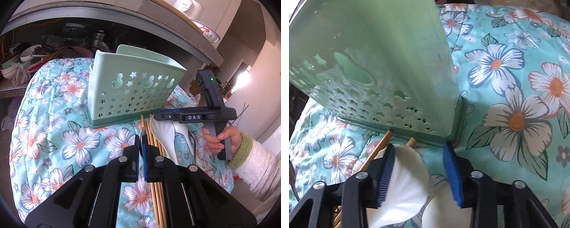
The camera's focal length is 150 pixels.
Q: Between point (365, 10) and the white scallop-shaped plastic spoon near (405, 188), how much farther out is the latter? (in inches) Roughly is fine. Return JSON.
A: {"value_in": 3}
Q: Who's closer to the camera, point (373, 171) or point (493, 23)? Return JSON.
A: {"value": "point (373, 171)"}
Q: Tell me the distance between point (493, 23) and the white scallop-shaped plastic spoon near (405, 188). (in inches) Roughly is fine. Return JSON.
A: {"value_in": 9}
Q: Report the point-to-point distance between point (373, 171) and point (364, 83). (in inches) Roughly is fine. Return JSON.
A: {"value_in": 2}
Q: Is point (364, 83) nearer to the point the photo was taken from than point (484, 87)? Return JSON.
A: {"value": true}
